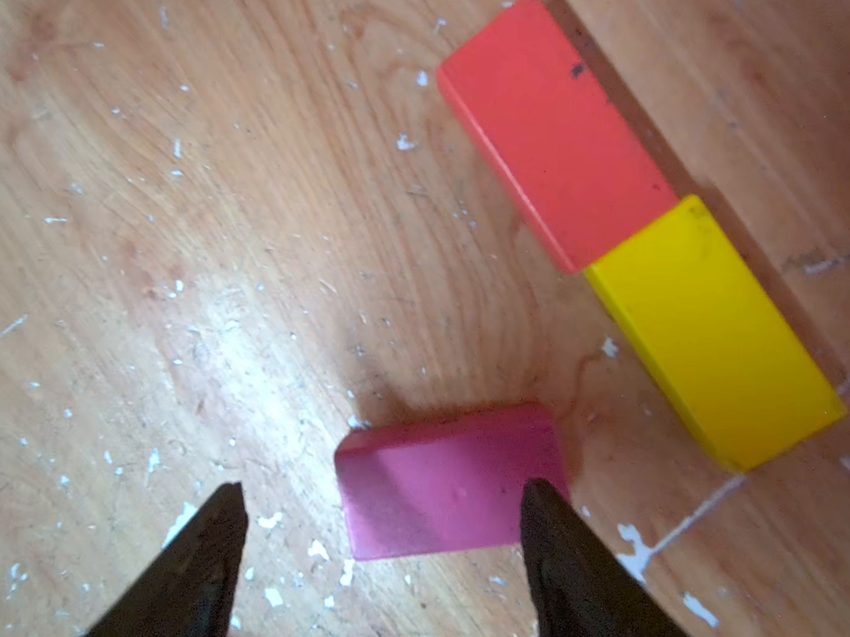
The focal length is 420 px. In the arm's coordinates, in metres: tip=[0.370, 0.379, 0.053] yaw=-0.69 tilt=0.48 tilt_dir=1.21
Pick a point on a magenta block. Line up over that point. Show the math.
Magenta block: pixel (432, 482)
Going straight down, the gripper lands at: (400, 467)
Error right in the image ≈ 0.009 m
Error up in the image ≈ -0.003 m
Image right, in the arm's axes = (cos(yaw), sin(yaw)) = (cos(-0.69), sin(-0.69)) = (0.771, -0.637)
Image up, in the arm's axes = (-sin(yaw), cos(yaw)) = (0.637, 0.771)
Move = error right * image right + error up * image up = 0.009 * (0.771, -0.637) + (-0.003) * (0.637, 0.771) = (0.005, -0.008) m
Goal = tip + move = (0.370, 0.379) + (0.005, -0.008) = (0.375, 0.371) m
Length of the move = sqrt(0.005^2 + (-0.008)^2) = 0.009 m
Lined up before moving (within 0.02 m)? 0.009 < 0.02, so yes
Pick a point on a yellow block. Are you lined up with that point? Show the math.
Yellow block: pixel (736, 373)
Going straight down, the gripper lands at: (400, 467)
Error right in the image ≈ 0.081 m
Error up in the image ≈ 0.027 m
Image right, in the arm's axes = (cos(yaw), sin(yaw)) = (cos(-0.69), sin(-0.69)) = (0.771, -0.637)
Image up, in the arm's axes = (-sin(yaw), cos(yaw)) = (0.637, 0.771)
Move = error right * image right + error up * image up = 0.081 * (0.771, -0.637) + 0.027 * (0.637, 0.771) = (0.080, -0.031) m
Goal = tip + move = (0.370, 0.379) + (0.080, -0.031) = (0.450, 0.348) m
Length of the move = sqrt(0.080^2 + (-0.031)^2) = 0.086 m
Lined up (within 0.02 m)? 0.086 >= 0.02, so no
